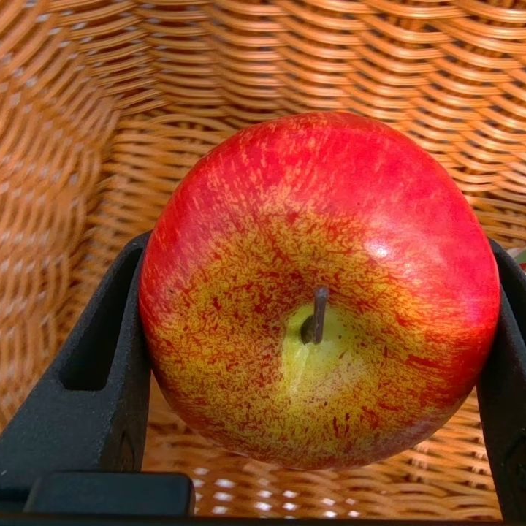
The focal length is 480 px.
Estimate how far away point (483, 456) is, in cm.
18.7
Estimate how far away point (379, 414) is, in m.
0.089
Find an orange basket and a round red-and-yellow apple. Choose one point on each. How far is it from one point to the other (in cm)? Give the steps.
Orange basket: pixel (24, 114), depth ≈ 14.3 cm
Round red-and-yellow apple: pixel (316, 207), depth ≈ 7.7 cm
Offset across the image ≈ 8.9 cm
Depth offset = 14.3 - 7.7 = 6.6 cm
Total distance = sqrt(offset across the image^2 + depth offset^2) = sqrt(8.9^2 + 6.6^2) = 11.1 cm
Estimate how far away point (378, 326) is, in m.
0.084
